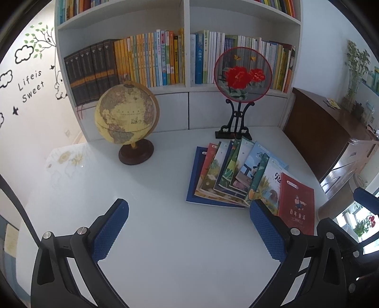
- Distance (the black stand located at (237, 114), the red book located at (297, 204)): 37 cm
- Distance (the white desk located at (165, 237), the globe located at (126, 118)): 30 cm
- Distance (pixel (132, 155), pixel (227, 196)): 33 cm
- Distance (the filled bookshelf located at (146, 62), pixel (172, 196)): 46 cm
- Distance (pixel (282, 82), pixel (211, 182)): 57 cm
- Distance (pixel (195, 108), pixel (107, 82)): 35 cm
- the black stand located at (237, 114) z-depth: 50 cm
